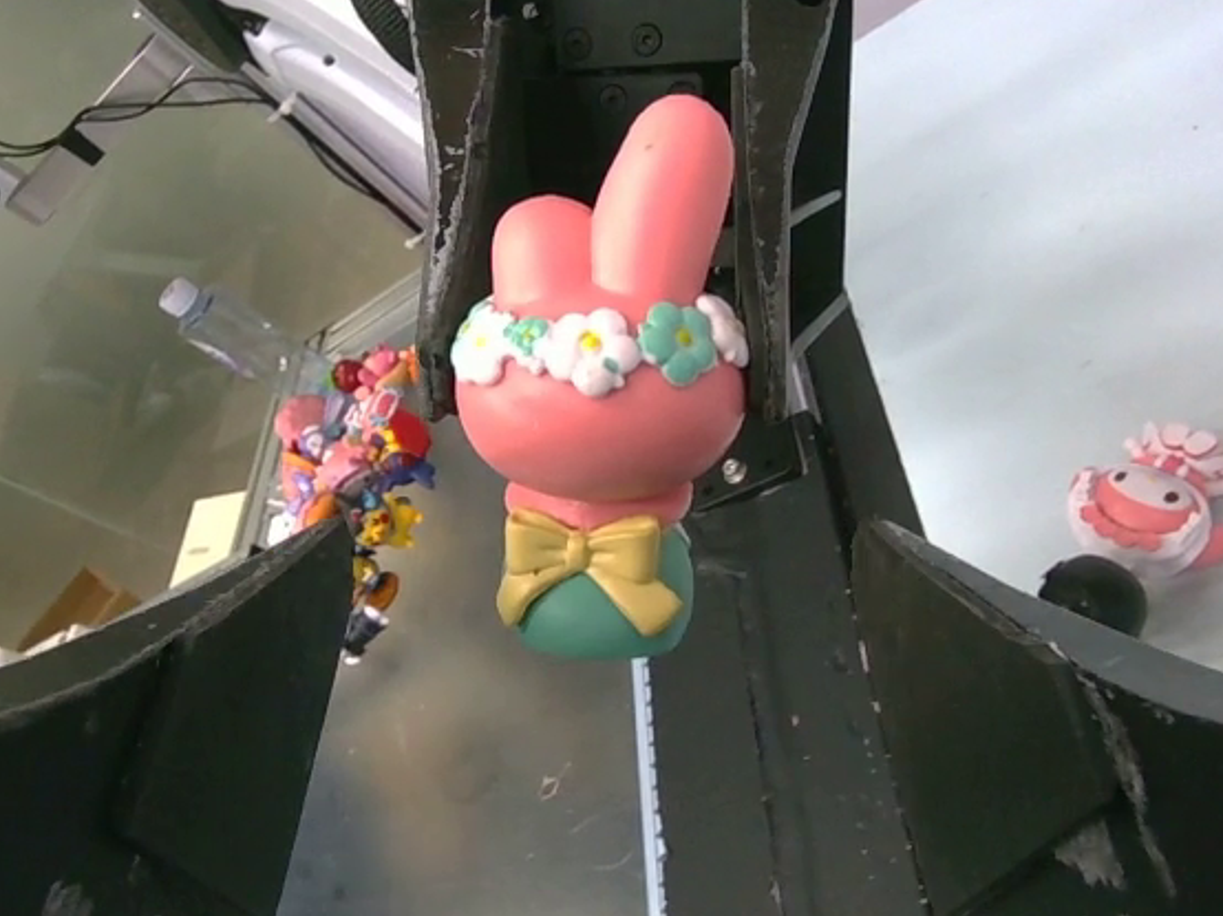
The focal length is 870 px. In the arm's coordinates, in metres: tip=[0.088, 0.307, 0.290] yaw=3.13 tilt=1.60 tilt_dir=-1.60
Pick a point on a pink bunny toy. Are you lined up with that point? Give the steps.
Pink bunny toy: at (597, 363)
Spot straight below the gripper: (603, 533)
Gap right in the picture ≈ 0.028 m
Gap up in the picture ≈ -0.008 m, after correcting for the viewing angle (in raw pixels, the point is above the landing spot)
Picture right, in the arm's axes = (cos(yaw), sin(yaw)) = (cos(3.13), sin(3.13)) = (-1.000, 0.012)
Picture up, in the arm's axes = (-sin(yaw), cos(yaw)) = (-0.012, -1.000)
Move = gap right × picture right + gap up × picture up = 0.028 × (-1.000, 0.012) + (-0.008) × (-0.012, -1.000) = (-0.028, 0.008) m
Target = tip + move = (0.088, 0.307) + (-0.028, 0.008) = (0.060, 0.315) m
Distance to move = √((-0.028)² + 0.008²) = 0.029 m
Lined up (within 0.02 m)? 0.029 ≥ 0.02, so no
